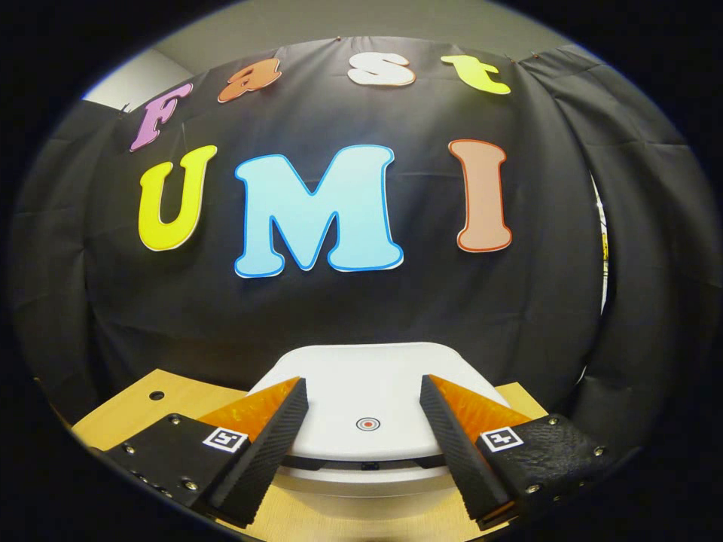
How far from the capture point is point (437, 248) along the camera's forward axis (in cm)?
48.6

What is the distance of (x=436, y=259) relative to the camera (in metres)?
0.490

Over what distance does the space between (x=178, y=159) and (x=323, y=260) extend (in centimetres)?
54.9

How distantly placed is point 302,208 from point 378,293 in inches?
9.75

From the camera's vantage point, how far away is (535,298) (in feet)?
1.630

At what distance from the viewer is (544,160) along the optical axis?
43.0 cm

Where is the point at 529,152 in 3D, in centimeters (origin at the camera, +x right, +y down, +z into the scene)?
(43.7, -35.9, 44.6)

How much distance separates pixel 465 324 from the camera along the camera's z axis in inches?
20.16

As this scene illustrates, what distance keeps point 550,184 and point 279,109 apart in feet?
2.331

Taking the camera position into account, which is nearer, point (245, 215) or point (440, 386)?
point (440, 386)

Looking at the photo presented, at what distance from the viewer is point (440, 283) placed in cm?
49.8

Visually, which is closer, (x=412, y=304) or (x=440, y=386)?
(x=440, y=386)

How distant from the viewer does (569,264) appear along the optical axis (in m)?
0.428

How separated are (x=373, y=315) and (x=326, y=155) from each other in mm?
400

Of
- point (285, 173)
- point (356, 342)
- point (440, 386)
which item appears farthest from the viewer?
point (356, 342)

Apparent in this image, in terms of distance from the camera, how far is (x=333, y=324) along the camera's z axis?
1.649 ft

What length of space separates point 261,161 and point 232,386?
66.3 cm

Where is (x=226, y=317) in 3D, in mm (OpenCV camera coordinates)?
(-322, 122, 500)

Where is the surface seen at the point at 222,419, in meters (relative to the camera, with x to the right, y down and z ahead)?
(-0.065, 0.077, 0.077)

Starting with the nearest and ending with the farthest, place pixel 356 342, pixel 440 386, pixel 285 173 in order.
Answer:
pixel 440 386, pixel 285 173, pixel 356 342

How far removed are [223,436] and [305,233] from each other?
435 millimetres

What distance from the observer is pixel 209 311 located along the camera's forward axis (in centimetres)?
49.9
